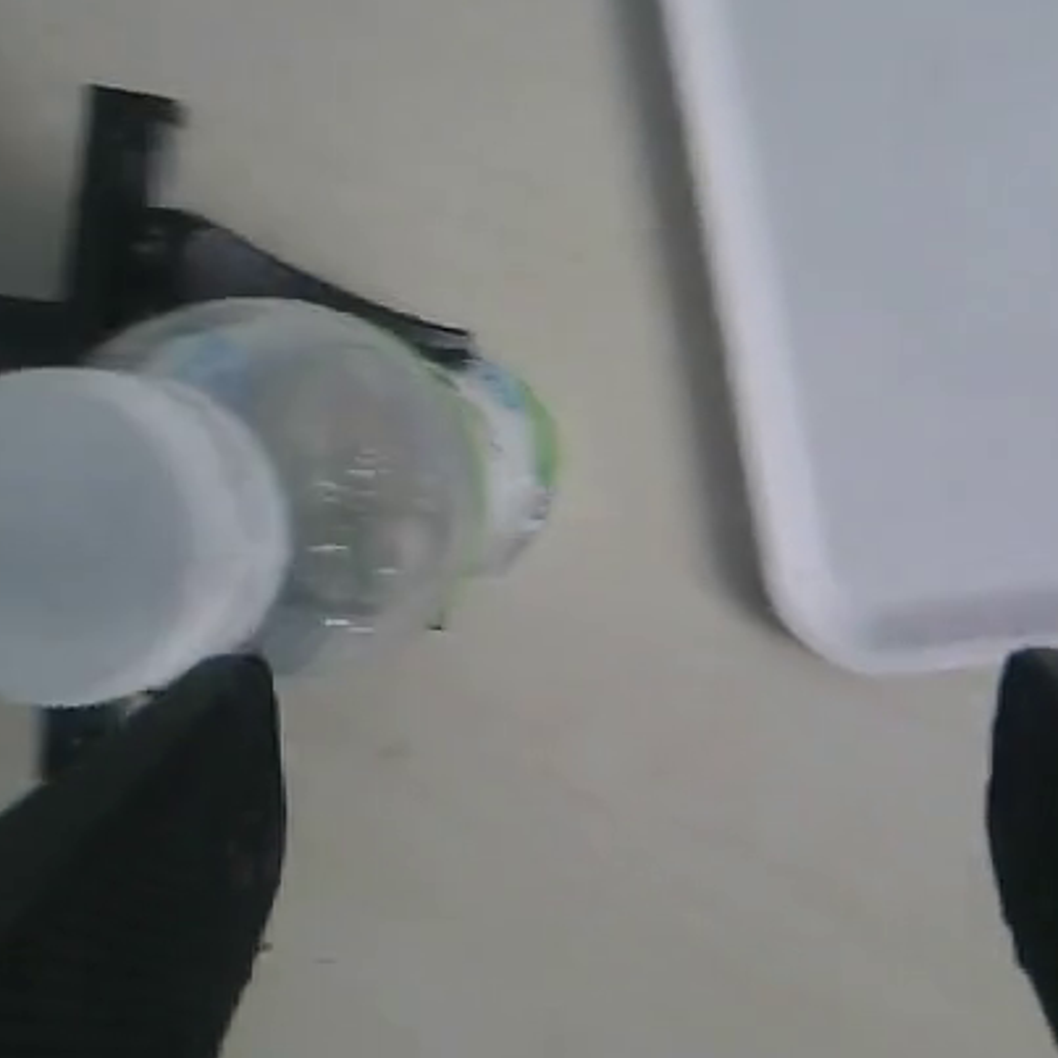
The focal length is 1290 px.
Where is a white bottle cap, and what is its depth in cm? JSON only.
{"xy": [90, 518], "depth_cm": 14.6}
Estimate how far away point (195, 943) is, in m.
0.099
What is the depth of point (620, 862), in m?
0.368
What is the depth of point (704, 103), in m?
0.372
